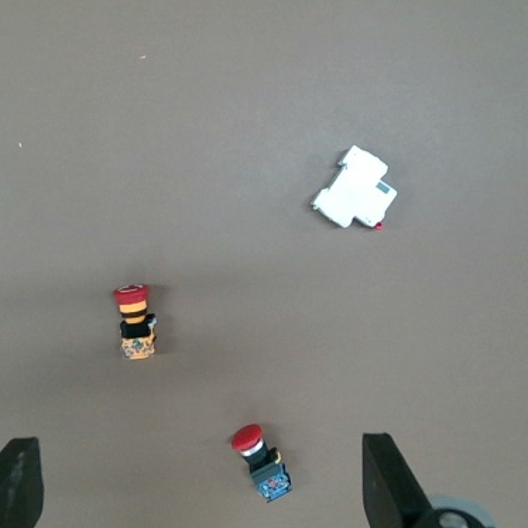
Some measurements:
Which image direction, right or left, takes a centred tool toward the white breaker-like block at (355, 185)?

right

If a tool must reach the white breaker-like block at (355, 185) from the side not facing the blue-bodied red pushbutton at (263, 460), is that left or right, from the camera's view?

right

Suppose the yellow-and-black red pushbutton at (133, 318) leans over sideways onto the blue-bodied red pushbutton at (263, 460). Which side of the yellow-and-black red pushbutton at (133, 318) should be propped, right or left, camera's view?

right

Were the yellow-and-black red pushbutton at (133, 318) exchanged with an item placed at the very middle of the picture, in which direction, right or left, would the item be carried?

left

